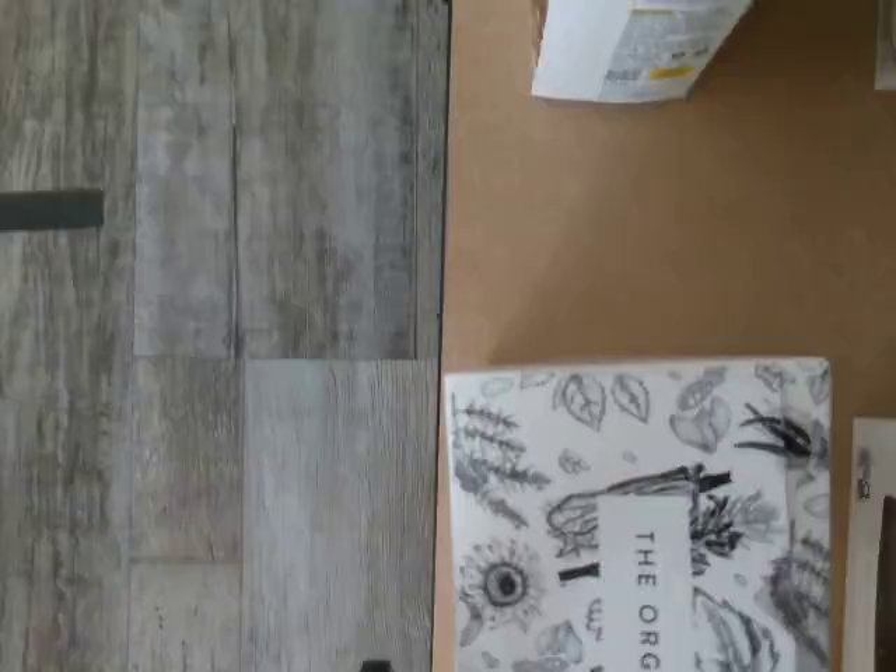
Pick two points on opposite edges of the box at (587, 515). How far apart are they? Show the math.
Physical size: about 6.1 cm
Opposite edges: (452, 515), (828, 515)
Size in pixels = 828 - 452 = 376 px
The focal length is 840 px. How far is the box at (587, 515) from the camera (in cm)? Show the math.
Distance from the camera = focal length * physical size / size in pixels = 840 * 6.1 / 376 = 13.6 cm
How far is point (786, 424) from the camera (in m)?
0.137
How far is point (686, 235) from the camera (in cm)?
32.0
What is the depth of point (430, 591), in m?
0.398
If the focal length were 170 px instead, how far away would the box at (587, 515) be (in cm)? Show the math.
Distance from the camera = focal length * physical size / size in pixels = 170 * 6.1 / 376 = 2.8 cm
